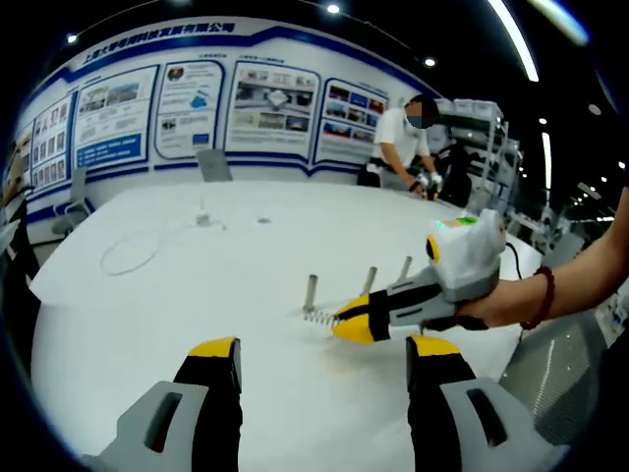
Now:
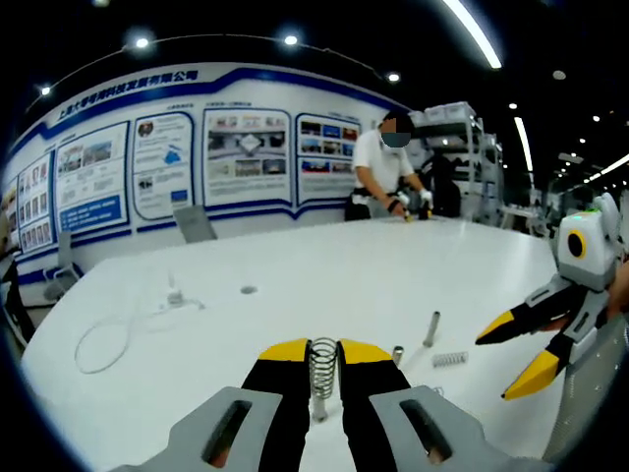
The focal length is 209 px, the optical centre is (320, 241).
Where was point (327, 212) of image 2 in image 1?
[341, 175]
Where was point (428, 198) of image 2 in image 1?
[438, 181]
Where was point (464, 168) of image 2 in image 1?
[479, 164]
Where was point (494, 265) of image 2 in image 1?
hidden
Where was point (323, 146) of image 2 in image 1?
[348, 112]
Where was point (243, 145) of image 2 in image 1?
[270, 98]
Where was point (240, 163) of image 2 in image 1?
[264, 115]
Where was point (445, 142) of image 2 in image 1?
[470, 135]
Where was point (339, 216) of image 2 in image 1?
[351, 180]
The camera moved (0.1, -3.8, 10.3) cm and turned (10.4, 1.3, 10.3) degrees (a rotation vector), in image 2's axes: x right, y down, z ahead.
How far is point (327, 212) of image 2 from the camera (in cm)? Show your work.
Same point in image 1: (341, 175)
Lens distortion: small
Corrected for the turn = (341, 175) rotated by (-10.4, -1.3, -10.3) degrees = (327, 213)
Disparity in y = 213 - 212 = 1 px, too small to triangulate
Estimated depth ≈ 256.6 cm
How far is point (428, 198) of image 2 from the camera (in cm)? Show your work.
Same point in image 1: (438, 181)
Lens distortion: too large to triangulate
Estimated depth ≈ 137.5 cm
